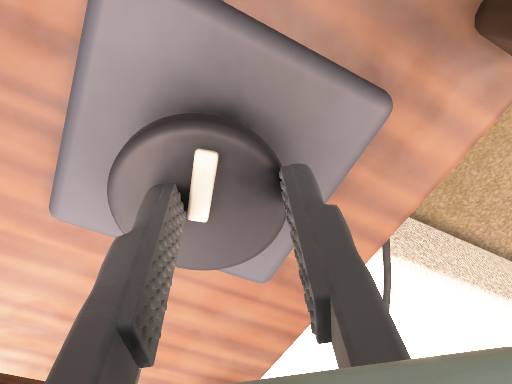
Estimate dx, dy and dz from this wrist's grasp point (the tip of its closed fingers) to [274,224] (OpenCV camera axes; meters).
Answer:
(0.017, 0.020, -0.003)

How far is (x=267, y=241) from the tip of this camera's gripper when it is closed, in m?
0.031

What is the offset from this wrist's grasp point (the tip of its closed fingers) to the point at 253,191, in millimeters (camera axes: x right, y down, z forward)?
(9, 7, -12)

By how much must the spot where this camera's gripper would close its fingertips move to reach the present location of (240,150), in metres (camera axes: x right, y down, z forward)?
(0.005, -0.007, -0.021)

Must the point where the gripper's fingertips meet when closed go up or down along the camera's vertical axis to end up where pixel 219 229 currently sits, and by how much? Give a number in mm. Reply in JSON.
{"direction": "down", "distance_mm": 22}

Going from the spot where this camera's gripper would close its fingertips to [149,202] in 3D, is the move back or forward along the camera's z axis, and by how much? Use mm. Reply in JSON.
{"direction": "back", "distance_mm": 26}

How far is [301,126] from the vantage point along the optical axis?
0.473ft

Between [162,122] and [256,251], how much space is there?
2.52 inches

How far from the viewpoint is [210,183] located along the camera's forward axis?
11.5 centimetres

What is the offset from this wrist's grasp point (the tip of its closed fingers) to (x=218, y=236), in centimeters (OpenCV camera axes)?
(-0.5, 2.5, -0.1)

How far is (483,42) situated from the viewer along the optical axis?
0.136m

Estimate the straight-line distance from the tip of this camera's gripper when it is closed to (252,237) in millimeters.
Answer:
27

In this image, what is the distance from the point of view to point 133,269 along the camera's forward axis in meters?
0.082

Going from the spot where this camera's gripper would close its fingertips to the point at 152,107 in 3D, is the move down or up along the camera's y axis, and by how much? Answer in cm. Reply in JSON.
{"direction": "up", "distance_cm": 2.8}

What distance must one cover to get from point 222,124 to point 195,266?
65 millimetres

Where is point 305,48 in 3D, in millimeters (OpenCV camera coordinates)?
(20, -58, 133)

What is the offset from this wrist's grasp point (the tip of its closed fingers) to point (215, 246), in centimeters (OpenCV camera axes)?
(-0.7, 3.0, 0.2)

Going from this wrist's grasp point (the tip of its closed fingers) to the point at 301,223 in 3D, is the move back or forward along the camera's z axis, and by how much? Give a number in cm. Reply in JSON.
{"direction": "back", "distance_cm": 4.6}

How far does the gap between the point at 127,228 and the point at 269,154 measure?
63 millimetres

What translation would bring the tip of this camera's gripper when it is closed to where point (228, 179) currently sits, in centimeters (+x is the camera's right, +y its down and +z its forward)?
(0.0, 0.2, -1.5)
